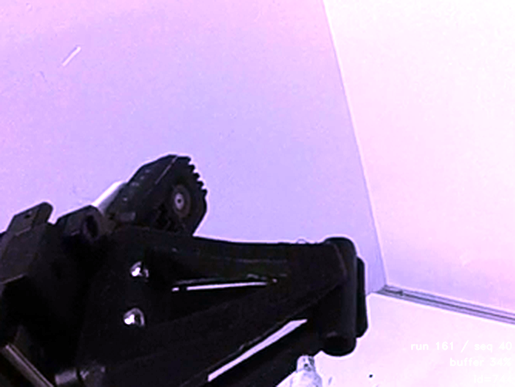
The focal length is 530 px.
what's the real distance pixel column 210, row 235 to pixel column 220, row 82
Just about 18.9 centimeters.
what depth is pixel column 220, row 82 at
The depth is 65.0 centimeters.
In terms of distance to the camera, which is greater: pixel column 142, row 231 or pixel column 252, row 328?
I'd go with pixel column 142, row 231.
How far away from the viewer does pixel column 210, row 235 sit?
About 65.7 centimeters from the camera.
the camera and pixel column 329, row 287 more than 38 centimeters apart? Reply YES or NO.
NO
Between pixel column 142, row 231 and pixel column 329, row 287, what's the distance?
Roughly 6.8 centimeters.
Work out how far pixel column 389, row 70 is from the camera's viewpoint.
It's roughly 69.6 centimeters from the lens.
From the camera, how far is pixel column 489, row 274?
Pixel column 489, row 274 sits about 68.0 centimeters away.
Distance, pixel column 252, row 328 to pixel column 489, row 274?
Close to 62.7 centimeters.
